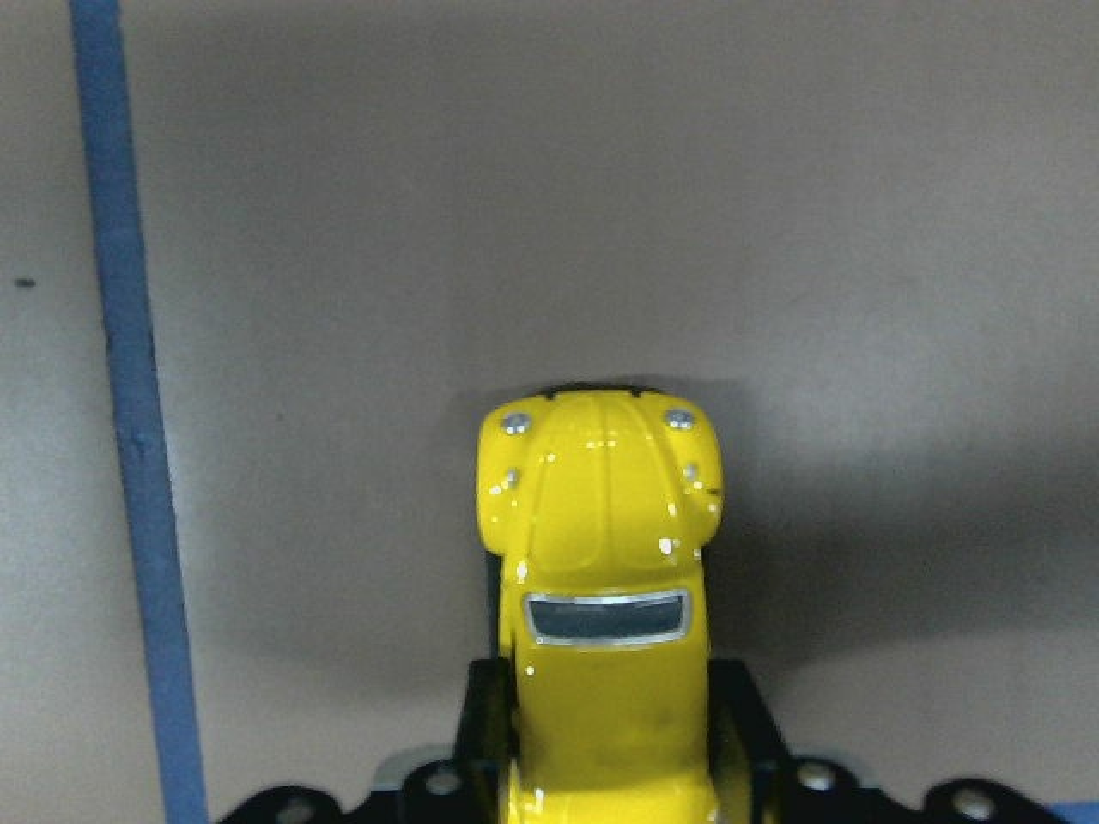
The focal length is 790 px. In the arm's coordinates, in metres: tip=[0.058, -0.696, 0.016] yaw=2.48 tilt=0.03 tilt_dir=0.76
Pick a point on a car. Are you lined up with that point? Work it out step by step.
Car: at (596, 476)
Where the gripper would land: (615, 700)
Gap right in the image ≈ -0.005 m
Gap up in the image ≈ 0.048 m
Image right, in the arm's axes = (cos(yaw), sin(yaw)) = (cos(2.48), sin(2.48)) = (-0.789, 0.614)
Image up, in the arm's axes = (-sin(yaw), cos(yaw)) = (-0.614, -0.789)
Move = gap right × image right + gap up × image up = -0.005 × (-0.789, 0.614) + 0.048 × (-0.614, -0.789) = (-0.026, -0.041) m
Goal = tip + move = (0.058, -0.696) + (-0.026, -0.041) = (0.032, -0.737) m
Distance to move = √((-0.026)² + (-0.041)²) = 0.049 m
Lined up (within 0.02 m)? 0.049 ≥ 0.02, so no
